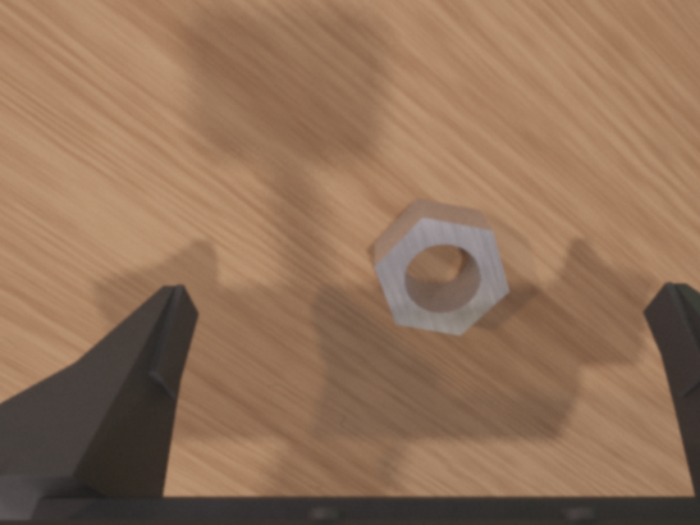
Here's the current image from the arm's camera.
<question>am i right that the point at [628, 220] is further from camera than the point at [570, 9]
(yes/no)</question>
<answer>yes</answer>
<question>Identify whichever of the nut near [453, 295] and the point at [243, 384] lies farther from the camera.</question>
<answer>The point at [243, 384] sits farther back.</answer>
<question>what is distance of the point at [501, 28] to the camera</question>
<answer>Roughly 11.8 cm from the viewpoint.</answer>
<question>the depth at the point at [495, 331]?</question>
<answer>I'd say 15.4 cm.</answer>
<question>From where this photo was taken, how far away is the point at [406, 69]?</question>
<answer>Close to 12.3 cm.</answer>
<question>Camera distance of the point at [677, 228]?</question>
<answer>The depth is 13.7 cm.</answer>
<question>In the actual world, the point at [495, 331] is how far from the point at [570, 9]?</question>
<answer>I get 9.3 cm.</answer>
